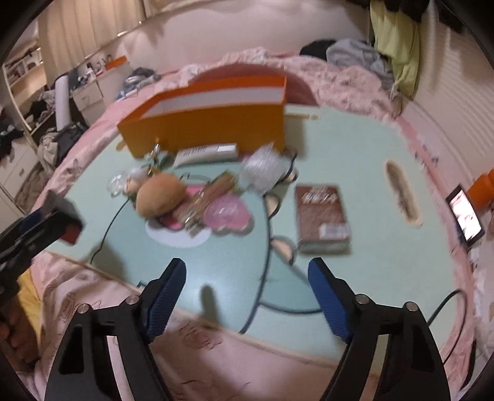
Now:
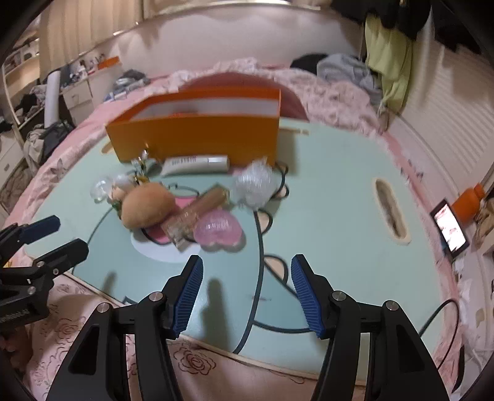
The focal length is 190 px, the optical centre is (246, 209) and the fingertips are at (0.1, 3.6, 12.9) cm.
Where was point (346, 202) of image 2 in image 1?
[356, 185]
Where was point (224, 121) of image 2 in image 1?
[230, 111]
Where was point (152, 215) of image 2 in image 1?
[164, 204]
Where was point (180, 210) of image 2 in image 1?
[191, 198]
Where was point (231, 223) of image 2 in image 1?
[240, 208]
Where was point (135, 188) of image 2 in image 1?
[148, 179]
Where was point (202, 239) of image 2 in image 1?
[212, 224]
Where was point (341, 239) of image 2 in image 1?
[351, 221]
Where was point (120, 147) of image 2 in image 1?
[132, 143]
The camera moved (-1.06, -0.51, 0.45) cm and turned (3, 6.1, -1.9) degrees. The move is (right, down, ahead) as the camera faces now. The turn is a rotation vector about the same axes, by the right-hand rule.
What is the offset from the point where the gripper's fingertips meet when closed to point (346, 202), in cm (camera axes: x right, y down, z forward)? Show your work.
In image 1: (356, 185)
Lens distortion: too large to triangulate
Depth ≈ 18.8 cm
Right of the camera ≈ 10.9 cm
Down from the camera ≈ -0.7 cm
Offset = (right, down, depth) - fingertips = (10.9, -0.7, 18.8) - (0.1, 3.6, 12.9) = (10.8, -4.3, 5.9) cm
If I closed now, would that point be between the fingertips? no
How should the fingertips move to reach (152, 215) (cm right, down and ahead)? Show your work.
In image 1: (164, 204)
Lens distortion: too large to triangulate
Depth ≈ 14.7 cm
Right of the camera ≈ -8.0 cm
Down from the camera ≈ 0.5 cm
Offset = (right, down, depth) - fingertips = (-8.0, 0.5, 14.7) - (0.1, 3.6, 12.9) = (-8.1, -3.1, 1.8) cm
If I closed now, would that point be between the fingertips? no
